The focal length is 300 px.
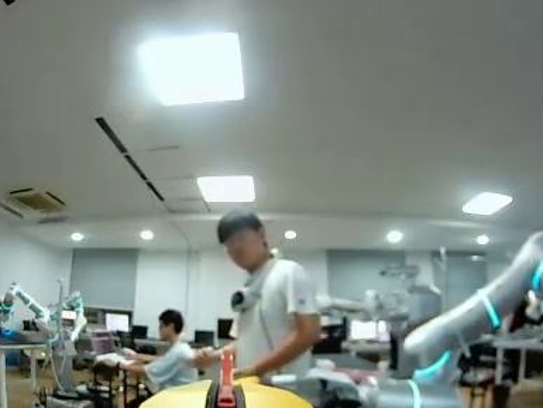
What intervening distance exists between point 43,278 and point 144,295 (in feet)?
6.766

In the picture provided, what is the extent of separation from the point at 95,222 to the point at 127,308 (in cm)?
178.2

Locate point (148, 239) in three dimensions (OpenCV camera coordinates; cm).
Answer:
(-204.8, 55.7, 469.1)

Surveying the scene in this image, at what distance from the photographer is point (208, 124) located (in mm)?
2338

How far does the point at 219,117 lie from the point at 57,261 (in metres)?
4.832

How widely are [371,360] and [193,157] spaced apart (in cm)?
441.2

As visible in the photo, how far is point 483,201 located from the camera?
3.654m

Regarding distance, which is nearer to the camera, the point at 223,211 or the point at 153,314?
the point at 223,211

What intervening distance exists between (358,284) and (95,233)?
15.417 ft

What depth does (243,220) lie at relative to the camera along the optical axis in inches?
48.81

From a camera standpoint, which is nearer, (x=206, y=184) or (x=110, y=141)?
(x=110, y=141)

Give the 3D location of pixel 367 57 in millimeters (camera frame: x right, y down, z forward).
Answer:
(644, -975, 1728)

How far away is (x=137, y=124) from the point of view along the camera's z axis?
220.9 cm

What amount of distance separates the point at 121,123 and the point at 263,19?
1.402 metres

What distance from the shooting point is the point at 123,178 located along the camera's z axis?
302.6 centimetres

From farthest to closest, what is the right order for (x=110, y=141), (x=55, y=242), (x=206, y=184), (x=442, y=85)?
(x=55, y=242), (x=206, y=184), (x=110, y=141), (x=442, y=85)

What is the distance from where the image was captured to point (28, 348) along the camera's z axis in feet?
6.263

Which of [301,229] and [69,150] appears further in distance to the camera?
[301,229]

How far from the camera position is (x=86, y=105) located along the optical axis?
1.871 m

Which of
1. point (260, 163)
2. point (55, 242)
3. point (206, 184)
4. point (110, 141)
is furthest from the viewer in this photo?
point (55, 242)

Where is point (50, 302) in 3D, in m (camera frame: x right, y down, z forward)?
(-4.116, 1.711, 4.235)

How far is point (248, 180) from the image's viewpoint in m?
3.297

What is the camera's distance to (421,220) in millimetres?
4323
